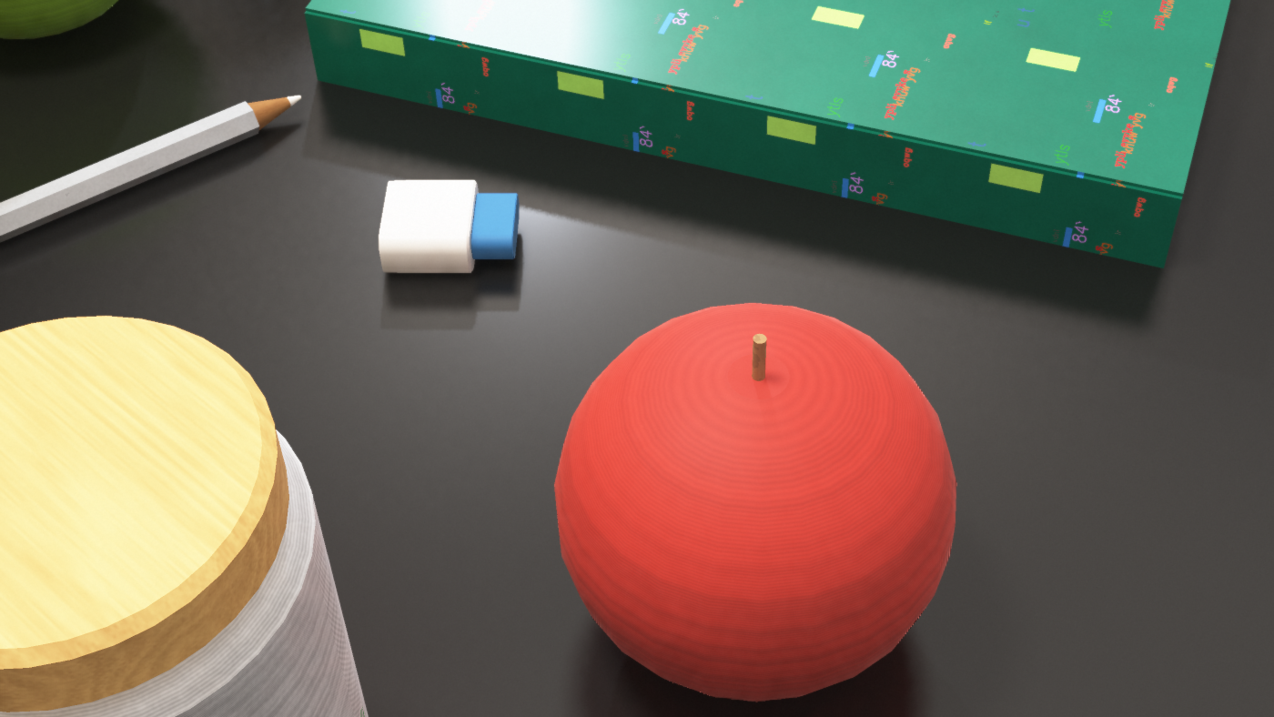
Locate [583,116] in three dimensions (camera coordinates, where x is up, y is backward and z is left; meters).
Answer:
(0.065, -0.492, 0.014)

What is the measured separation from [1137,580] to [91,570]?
0.755 ft

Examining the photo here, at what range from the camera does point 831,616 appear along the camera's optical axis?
332 mm

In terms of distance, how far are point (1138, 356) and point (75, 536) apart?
26.8 centimetres

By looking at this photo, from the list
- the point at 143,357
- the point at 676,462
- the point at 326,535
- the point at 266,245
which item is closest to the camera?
the point at 143,357

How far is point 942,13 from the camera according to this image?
0.493 m

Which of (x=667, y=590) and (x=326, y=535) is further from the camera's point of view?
(x=326, y=535)

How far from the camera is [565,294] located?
0.458 metres

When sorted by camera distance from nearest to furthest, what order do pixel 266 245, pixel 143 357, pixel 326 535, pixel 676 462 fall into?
pixel 143 357, pixel 676 462, pixel 326 535, pixel 266 245

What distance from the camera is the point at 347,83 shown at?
516 millimetres

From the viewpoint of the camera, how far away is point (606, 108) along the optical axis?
1.599 feet

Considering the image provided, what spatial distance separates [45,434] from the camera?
0.279 metres

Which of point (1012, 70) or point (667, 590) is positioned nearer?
point (667, 590)

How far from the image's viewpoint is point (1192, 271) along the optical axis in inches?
18.02

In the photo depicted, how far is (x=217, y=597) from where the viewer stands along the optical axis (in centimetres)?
26.4

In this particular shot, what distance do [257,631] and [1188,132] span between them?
0.933ft

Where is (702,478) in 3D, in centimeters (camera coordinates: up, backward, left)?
(-2.2, -32.9, -1.2)

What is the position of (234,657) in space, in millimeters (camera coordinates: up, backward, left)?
(-45, -272, 60)

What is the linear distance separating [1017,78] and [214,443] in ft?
0.884

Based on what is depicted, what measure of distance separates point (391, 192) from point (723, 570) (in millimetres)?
179

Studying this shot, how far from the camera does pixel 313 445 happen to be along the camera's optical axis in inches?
16.79

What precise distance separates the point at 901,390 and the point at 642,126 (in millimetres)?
163
